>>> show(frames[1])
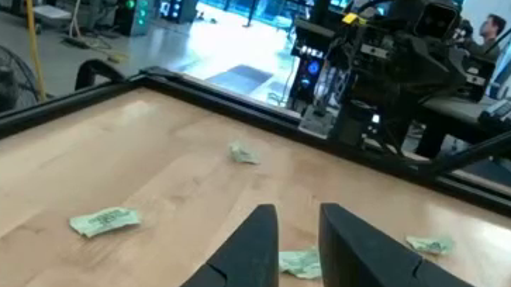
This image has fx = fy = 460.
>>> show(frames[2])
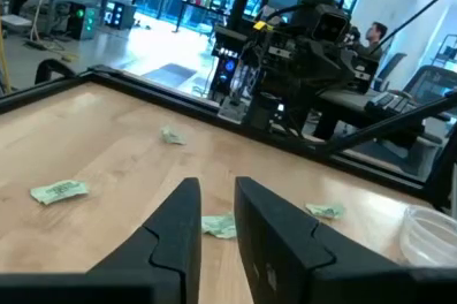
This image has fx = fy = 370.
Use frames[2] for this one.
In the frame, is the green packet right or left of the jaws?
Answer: left
